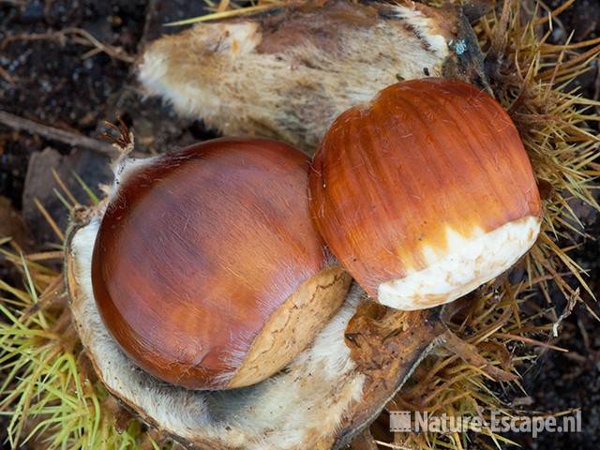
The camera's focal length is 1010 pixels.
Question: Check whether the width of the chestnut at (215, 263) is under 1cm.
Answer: No

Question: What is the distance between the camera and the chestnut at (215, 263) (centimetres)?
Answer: 11.0cm

